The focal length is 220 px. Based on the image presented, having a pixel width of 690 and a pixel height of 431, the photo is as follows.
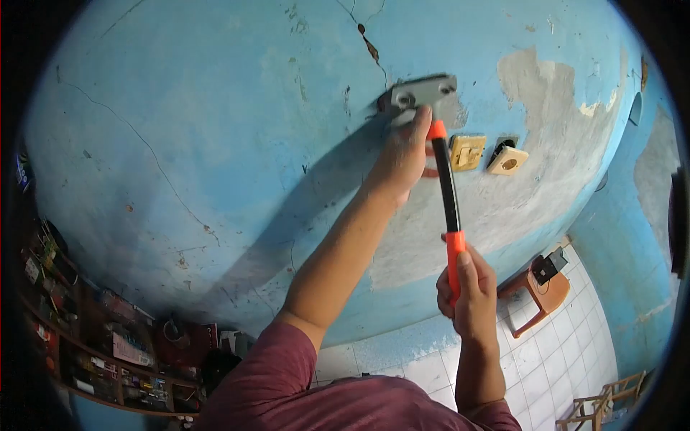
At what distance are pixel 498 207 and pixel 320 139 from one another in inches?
21.00

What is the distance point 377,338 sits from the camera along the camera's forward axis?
1426mm

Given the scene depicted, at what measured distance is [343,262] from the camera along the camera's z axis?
284mm

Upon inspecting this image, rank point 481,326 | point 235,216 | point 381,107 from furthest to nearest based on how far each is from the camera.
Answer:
point 235,216 → point 381,107 → point 481,326

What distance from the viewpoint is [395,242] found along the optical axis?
0.524 metres

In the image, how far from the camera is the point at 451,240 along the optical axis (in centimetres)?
25.0

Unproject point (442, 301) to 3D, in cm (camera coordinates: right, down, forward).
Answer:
(12.6, 10.7, 26.6)

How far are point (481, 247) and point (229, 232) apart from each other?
78.7 cm

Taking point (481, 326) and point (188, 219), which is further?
point (188, 219)

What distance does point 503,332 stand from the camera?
130.8 centimetres

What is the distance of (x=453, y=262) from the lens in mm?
252

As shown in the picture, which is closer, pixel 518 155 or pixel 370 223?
pixel 370 223

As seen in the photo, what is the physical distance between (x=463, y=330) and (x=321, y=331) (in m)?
0.214

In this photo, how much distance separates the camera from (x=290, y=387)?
0.665 feet

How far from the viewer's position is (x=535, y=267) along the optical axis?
1.222 m

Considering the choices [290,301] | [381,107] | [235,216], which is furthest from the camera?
[235,216]

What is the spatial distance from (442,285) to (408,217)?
21.8 centimetres

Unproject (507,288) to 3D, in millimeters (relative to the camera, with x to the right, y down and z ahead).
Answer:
(1324, 551, 1441)

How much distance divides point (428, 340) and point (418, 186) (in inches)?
55.38

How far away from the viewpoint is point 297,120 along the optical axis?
10.10 inches

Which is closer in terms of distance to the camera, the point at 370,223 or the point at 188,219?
the point at 370,223

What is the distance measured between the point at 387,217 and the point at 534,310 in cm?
212.0

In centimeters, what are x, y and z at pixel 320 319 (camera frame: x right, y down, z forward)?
(-4.3, 14.7, 31.1)
